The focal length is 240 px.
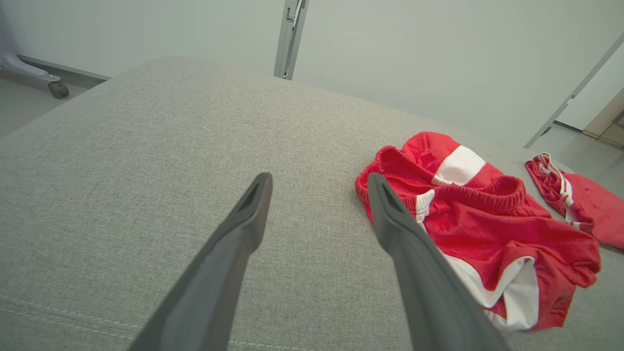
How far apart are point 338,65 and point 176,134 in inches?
24.43

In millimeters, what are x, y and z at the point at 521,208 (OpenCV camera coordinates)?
(199, 40, 222)

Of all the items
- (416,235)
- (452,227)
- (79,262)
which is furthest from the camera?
(452,227)

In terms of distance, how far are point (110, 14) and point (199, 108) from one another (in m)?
0.722

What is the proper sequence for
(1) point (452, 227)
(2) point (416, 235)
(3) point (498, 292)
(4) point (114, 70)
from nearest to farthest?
1. (2) point (416, 235)
2. (3) point (498, 292)
3. (1) point (452, 227)
4. (4) point (114, 70)

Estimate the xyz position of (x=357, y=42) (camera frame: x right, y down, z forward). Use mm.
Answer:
(132, -377, 711)

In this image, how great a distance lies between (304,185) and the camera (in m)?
0.246

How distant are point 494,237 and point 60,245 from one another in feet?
1.199

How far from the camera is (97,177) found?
0.205m

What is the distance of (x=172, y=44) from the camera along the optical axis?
0.733m

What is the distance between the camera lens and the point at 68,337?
5.62 inches

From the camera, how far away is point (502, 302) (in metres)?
0.193

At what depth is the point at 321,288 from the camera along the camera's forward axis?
19.1 cm

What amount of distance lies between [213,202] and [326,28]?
26.26 inches

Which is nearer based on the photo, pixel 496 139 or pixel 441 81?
pixel 441 81

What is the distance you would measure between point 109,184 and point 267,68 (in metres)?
0.651

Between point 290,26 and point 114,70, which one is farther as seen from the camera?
point 114,70

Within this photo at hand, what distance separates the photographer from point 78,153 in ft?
0.714

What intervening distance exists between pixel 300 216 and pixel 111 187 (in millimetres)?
168

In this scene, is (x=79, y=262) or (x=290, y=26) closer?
(x=79, y=262)

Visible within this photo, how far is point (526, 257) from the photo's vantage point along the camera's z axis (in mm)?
180

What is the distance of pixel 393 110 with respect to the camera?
1.591ft

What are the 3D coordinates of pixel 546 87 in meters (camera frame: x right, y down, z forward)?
(0.752, -0.256, 0.737)
